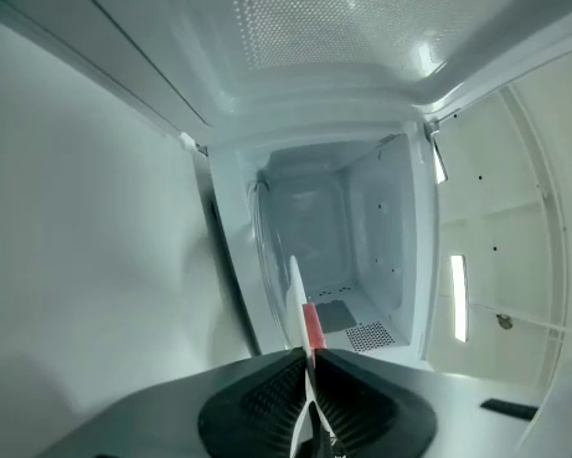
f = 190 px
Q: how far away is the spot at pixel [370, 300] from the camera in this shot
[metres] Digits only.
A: 0.330
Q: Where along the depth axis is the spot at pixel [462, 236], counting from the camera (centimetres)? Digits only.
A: 219.5
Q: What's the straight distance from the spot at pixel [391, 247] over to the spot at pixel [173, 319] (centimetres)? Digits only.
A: 28.7
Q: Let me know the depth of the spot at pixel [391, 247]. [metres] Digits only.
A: 0.262
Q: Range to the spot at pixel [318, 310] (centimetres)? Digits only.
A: 34.4
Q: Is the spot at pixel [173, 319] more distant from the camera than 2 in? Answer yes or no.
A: Yes
